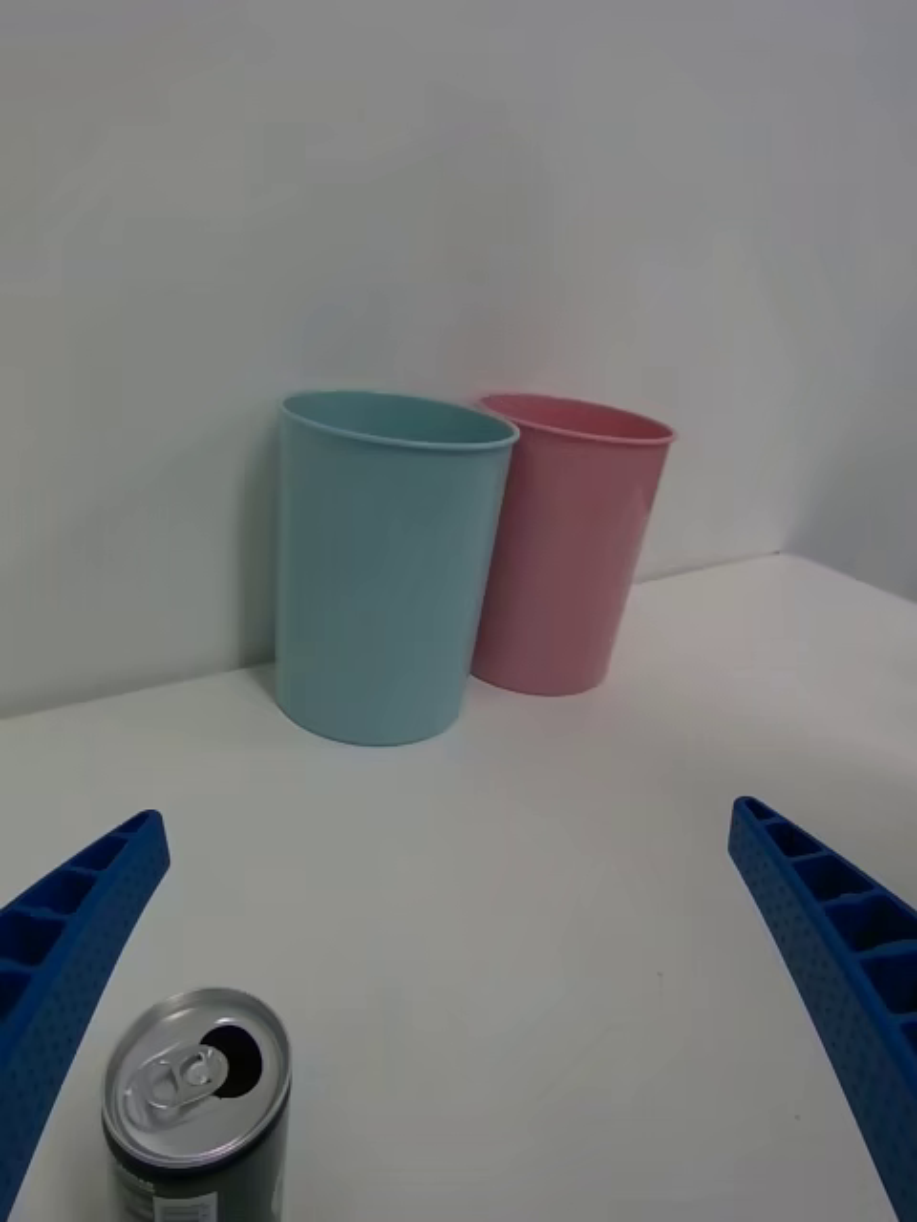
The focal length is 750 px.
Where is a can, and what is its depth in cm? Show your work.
Pixel: (199, 1108)
Endpoints: (104, 1105), (289, 1105)
Span in pixels = 289 − 104 = 185 px
True span ≈ 5.0 cm
Distance from the camera = focal length × true span ÷ span in pixels = 750 × 5.0 ÷ 185 = 20.3 cm
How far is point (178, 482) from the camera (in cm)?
52.0
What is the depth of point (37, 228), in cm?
41.7
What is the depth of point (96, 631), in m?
0.529
